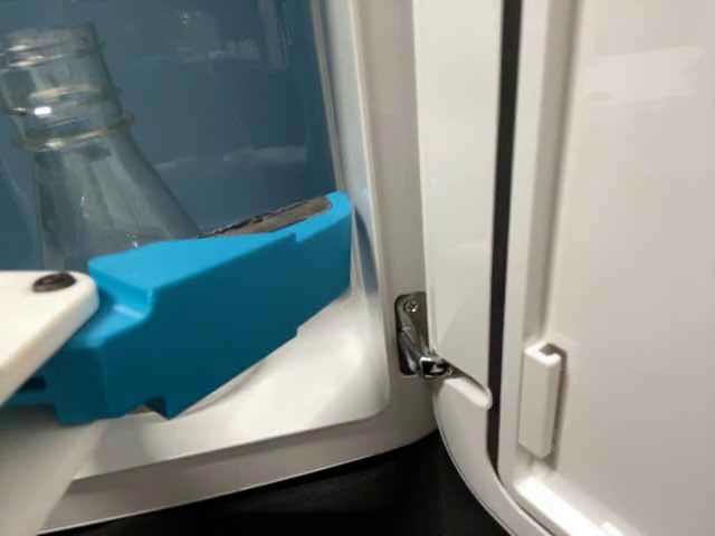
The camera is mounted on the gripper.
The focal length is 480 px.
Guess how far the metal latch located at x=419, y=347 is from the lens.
Around 16.4 cm.

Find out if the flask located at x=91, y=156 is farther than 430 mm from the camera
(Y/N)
N

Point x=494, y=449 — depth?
15.0 cm or so.

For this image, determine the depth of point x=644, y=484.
Maybe 11.3 cm.

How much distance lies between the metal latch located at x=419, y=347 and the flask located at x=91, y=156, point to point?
~13.3 cm

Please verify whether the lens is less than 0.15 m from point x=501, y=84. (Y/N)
Y

